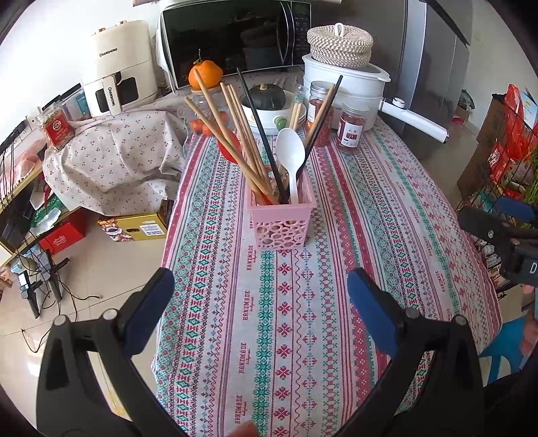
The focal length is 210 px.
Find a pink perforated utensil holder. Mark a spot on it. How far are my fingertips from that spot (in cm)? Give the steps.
Where the fingertips would meet: at (259, 265), depth: about 13.1 cm
Pink perforated utensil holder: at (281, 226), depth: about 25.2 cm
Ahead = object depth - fingertip depth = 25.2 - 13.1 = 12.1 cm
Right of the fingertips: about 2.6 cm
Down from the fingertips: about -1.6 cm
Distance = sqrt(ahead^2 + right^2 + down^2) = sqrt(12.1^2 + 2.6^2 + (-1.6)^2) = 12.5 cm
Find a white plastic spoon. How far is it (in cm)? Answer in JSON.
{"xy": [290, 149], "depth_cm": 23.5}
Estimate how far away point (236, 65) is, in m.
0.486
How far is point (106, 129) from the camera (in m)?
0.436
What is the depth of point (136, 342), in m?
0.061
